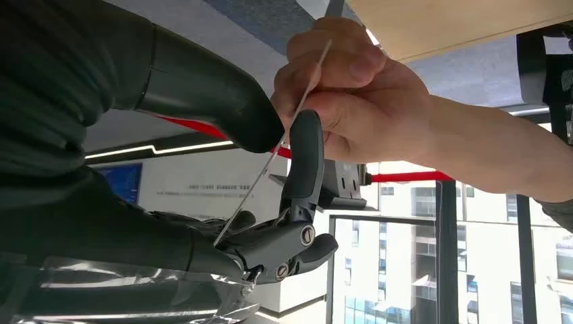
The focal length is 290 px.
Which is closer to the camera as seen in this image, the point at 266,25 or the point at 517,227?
the point at 266,25

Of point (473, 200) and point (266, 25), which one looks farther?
point (473, 200)

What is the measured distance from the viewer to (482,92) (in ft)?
8.14

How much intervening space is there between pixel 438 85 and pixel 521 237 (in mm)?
1672

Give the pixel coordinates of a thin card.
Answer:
[261,179]

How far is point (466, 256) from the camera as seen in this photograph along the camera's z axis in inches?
113.79

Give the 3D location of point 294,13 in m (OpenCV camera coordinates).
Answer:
(0.049, -0.832, 1.576)

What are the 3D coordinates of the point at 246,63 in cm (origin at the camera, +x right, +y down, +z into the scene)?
(-28.8, -76.2, 215.2)

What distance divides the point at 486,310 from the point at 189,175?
3.60 m

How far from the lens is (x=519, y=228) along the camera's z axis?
2708mm

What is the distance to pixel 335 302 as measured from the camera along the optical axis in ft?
11.78

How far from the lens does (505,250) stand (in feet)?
9.01

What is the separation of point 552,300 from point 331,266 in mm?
2097

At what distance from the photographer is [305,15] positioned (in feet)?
5.21

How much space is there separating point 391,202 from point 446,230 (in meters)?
0.64

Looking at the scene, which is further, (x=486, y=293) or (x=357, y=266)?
(x=357, y=266)

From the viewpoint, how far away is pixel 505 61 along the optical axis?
1982 mm

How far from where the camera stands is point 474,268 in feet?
9.33
